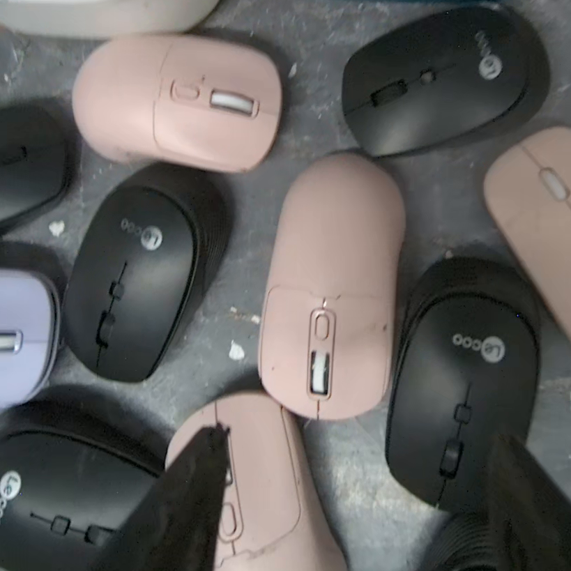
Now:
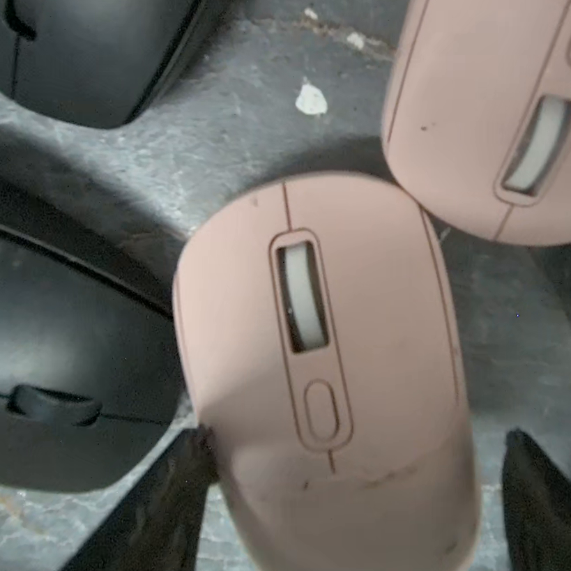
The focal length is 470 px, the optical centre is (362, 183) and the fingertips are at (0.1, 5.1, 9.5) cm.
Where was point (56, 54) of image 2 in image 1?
[116, 352]
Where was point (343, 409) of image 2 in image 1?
[238, 517]
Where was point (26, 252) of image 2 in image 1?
[98, 451]
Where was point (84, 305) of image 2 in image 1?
[123, 476]
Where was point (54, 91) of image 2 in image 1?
[114, 368]
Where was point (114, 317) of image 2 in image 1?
[136, 482]
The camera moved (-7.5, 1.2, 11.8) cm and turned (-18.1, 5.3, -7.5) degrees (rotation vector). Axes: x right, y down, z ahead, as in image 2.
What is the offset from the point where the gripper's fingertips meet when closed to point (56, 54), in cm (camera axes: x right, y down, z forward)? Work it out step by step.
In image 1: (116, 352)
Lens distortion: small, but non-square pixels can throw off triangulation
Estimated depth ≈ 9.2 cm
Right of the camera = (x - centre x) × depth / focal length = (56 - 362) × 9.2 / 470 = -6.0 cm
Down from the camera = (y - centre y) × depth / focal length = (54 - 183) × 9.2 / 470 = -2.5 cm
Offset = (right, down, depth) - fingertips = (-6.0, -2.5, 9.2) - (0.1, 5.1, 9.5) = (-6.1, -7.6, -0.3) cm
Between the fingers? no
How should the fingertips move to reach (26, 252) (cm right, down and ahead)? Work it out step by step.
In image 1: (98, 451)
Lens distortion: small, but non-square pixels can throw off triangulation
Estimated depth ≈ 9.7 cm
Right of the camera = (x - centre x) × depth / focal length = (26 - 362) × 9.7 / 470 = -6.9 cm
Down from the camera = (y - centre y) × depth / focal length = (252 - 183) × 9.7 / 470 = 1.4 cm
Offset = (right, down, depth) - fingertips = (-6.9, 1.4, 9.7) - (0.1, 5.1, 9.5) = (-7.0, -3.7, 0.2) cm
Between the fingers? no
